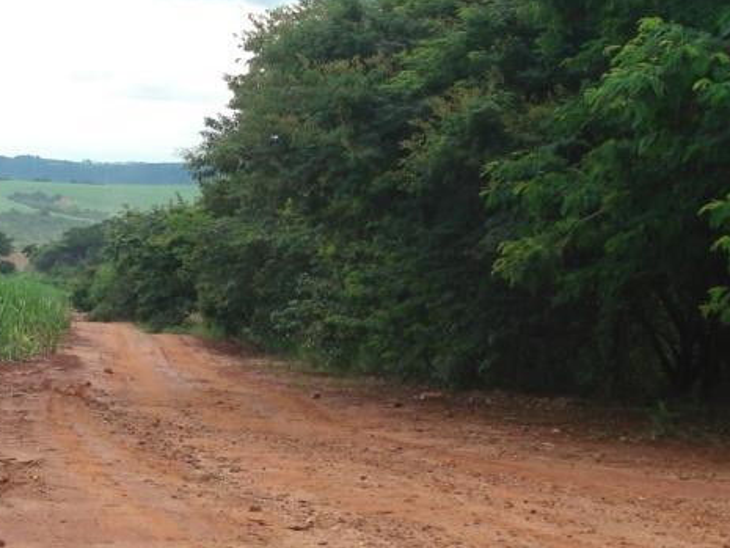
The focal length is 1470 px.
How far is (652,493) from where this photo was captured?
976cm

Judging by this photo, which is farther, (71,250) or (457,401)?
(71,250)

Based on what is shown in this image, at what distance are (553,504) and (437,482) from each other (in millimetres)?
1037

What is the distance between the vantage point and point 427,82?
15675 millimetres

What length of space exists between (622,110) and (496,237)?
10.7 ft

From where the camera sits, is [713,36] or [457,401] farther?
[457,401]

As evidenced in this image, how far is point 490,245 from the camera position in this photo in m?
15.0

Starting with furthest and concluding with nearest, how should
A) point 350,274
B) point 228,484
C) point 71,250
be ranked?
point 71,250 → point 350,274 → point 228,484

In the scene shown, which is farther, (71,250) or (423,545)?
(71,250)

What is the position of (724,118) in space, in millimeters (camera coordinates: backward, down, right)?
(-11181, -1161, 2667)

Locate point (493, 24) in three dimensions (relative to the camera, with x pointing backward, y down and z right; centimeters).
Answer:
(-1499, -253, 130)

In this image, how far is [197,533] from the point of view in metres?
7.37

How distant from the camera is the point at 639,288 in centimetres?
1454

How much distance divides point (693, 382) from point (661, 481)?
223 inches

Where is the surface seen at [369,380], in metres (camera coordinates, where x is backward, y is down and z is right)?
(-22.17, 1.59, 0.06)

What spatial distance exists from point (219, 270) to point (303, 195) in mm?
17315

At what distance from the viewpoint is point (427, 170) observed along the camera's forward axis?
49.7 feet

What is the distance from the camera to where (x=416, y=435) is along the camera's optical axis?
13.4 meters

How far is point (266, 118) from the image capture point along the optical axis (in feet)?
60.4

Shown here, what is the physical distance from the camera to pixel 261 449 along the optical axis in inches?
455

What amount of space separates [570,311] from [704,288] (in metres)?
2.19

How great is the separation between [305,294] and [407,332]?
10.3 m

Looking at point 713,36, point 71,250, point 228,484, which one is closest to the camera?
point 228,484
